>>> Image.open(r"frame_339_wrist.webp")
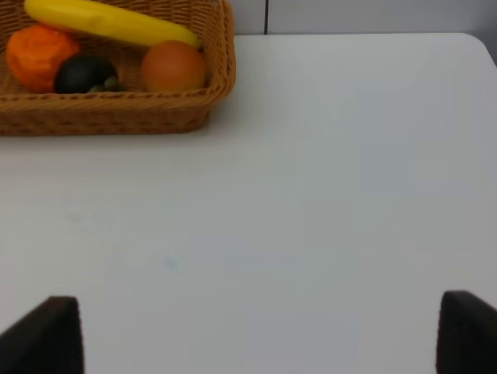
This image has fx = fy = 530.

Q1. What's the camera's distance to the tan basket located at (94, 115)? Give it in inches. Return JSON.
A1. {"answer_in": 19.6}

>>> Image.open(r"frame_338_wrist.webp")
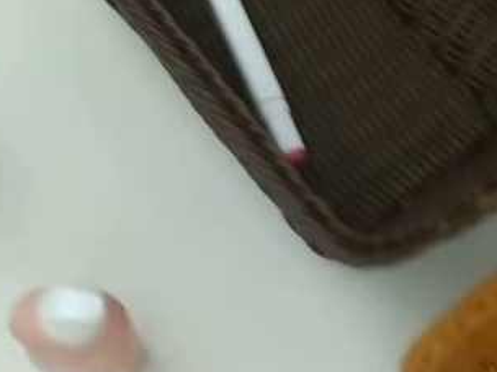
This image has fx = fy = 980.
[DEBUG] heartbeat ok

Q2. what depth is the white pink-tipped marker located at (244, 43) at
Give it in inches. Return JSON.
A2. {"answer_in": 21.4}

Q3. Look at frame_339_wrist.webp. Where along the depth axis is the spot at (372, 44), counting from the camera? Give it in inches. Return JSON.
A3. {"answer_in": 26.0}

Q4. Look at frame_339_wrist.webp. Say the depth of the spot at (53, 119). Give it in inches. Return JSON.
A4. {"answer_in": 19.6}

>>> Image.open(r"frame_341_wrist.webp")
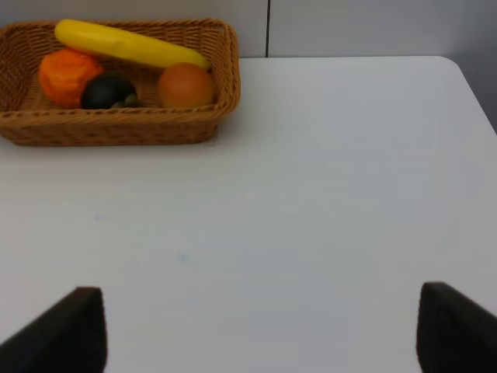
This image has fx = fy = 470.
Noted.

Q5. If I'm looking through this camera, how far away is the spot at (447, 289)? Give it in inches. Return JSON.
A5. {"answer_in": 4.4}

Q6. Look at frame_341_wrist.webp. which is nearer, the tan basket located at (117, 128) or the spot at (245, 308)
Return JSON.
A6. {"answer": "spot at (245, 308)"}

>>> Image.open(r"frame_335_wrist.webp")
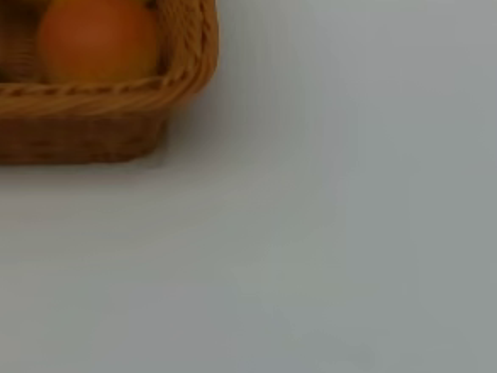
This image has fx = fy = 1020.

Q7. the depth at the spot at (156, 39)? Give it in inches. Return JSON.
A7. {"answer_in": 21.6}

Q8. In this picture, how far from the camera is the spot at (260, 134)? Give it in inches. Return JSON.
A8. {"answer_in": 22.4}

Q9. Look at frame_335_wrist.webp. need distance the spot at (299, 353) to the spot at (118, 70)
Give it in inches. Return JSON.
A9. {"answer_in": 6.8}

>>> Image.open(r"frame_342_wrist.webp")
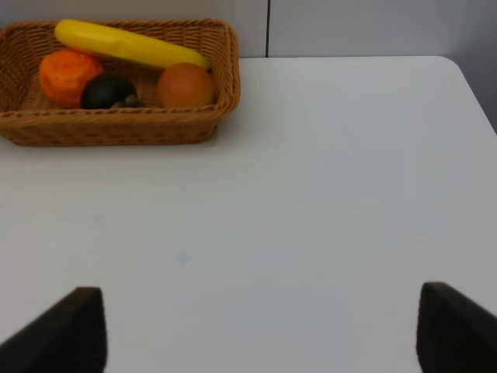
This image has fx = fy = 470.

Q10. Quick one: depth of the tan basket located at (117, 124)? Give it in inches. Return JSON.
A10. {"answer_in": 19.3}

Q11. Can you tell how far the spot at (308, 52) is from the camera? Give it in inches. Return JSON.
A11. {"answer_in": 26.1}

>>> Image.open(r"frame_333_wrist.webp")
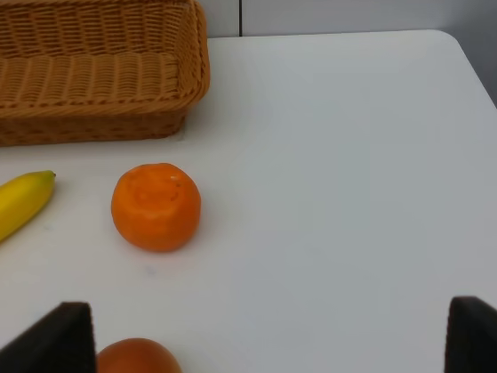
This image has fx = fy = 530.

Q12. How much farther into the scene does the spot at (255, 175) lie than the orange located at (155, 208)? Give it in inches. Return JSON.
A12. {"answer_in": 3.7}

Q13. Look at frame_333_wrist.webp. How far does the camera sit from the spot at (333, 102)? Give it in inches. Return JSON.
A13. {"answer_in": 23.1}

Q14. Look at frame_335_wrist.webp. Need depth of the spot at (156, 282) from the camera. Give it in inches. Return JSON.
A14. {"answer_in": 19.3}

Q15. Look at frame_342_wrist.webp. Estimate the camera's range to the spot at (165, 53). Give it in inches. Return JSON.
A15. {"answer_in": 21.8}

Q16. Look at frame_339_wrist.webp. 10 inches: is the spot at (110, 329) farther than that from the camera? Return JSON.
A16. {"answer": true}

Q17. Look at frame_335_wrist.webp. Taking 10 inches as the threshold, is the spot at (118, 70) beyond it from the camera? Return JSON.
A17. {"answer": true}

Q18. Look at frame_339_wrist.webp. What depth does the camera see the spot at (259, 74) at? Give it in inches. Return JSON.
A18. {"answer_in": 24.3}

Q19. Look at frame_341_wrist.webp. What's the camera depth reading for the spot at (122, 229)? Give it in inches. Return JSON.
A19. {"answer_in": 18.3}

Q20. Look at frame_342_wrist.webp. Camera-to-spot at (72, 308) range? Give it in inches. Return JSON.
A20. {"answer_in": 4.0}

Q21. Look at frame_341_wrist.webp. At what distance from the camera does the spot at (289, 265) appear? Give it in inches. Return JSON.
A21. {"answer_in": 17.2}

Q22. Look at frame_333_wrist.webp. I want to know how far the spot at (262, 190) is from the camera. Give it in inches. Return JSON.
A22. {"answer_in": 19.7}

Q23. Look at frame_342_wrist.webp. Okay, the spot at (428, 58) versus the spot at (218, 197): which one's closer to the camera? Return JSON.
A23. {"answer": "spot at (218, 197)"}

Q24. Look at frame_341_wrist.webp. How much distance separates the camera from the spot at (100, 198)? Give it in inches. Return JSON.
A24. {"answer_in": 19.3}

